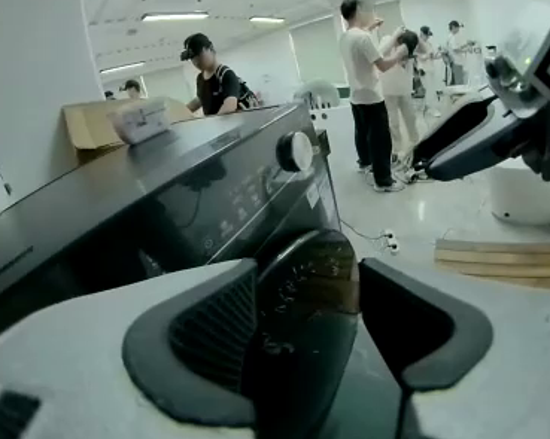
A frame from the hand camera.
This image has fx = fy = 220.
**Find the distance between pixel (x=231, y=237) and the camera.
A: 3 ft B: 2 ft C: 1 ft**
C: 1 ft

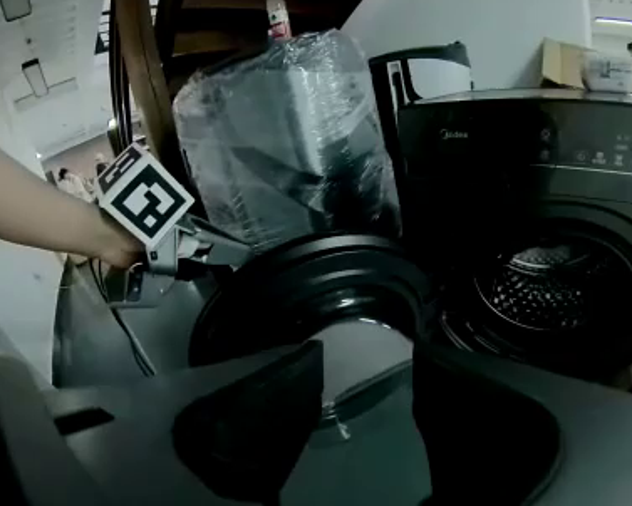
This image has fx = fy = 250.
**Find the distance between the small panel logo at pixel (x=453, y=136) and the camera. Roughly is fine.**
1 ft

